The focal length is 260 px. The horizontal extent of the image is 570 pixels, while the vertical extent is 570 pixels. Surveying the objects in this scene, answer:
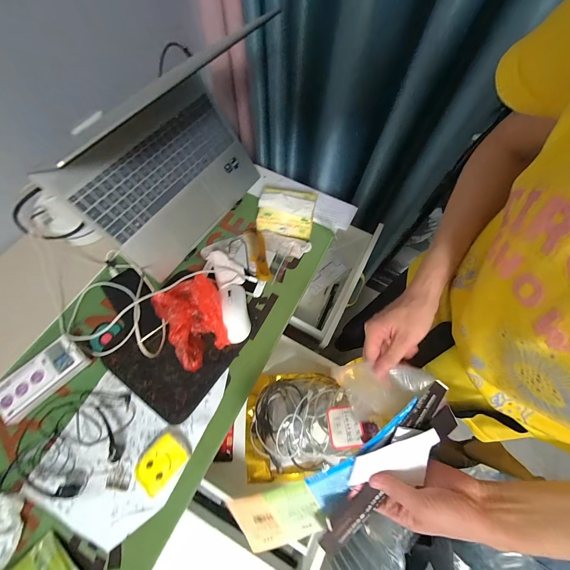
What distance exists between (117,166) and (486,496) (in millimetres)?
680

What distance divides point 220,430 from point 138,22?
2.760ft

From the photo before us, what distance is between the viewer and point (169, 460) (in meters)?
0.410

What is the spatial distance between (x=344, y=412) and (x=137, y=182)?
564 millimetres

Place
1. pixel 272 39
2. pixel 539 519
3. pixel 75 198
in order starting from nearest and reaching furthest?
pixel 539 519 < pixel 75 198 < pixel 272 39

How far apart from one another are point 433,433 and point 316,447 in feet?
0.777

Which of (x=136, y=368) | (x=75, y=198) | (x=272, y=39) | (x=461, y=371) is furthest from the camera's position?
(x=272, y=39)

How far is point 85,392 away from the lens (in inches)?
17.84

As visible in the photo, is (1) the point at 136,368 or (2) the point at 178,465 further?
(1) the point at 136,368

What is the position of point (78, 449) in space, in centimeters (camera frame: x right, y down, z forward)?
(-33.5, 26.7, 42.0)

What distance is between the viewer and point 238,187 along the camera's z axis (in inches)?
25.14

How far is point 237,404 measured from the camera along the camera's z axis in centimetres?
45.6

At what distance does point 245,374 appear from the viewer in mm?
479

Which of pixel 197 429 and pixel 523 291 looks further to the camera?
pixel 197 429

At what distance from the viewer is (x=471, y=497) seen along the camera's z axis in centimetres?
26.4

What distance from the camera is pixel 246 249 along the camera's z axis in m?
0.573

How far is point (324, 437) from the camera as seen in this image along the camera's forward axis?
0.464 metres

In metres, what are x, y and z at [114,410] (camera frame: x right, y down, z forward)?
(-0.292, 0.215, 0.444)

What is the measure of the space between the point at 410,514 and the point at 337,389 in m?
0.235

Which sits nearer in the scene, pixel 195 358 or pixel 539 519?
pixel 539 519

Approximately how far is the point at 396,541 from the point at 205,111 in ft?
2.661

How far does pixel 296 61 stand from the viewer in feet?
1.878

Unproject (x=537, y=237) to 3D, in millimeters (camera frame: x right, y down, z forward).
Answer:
(186, -35, 190)
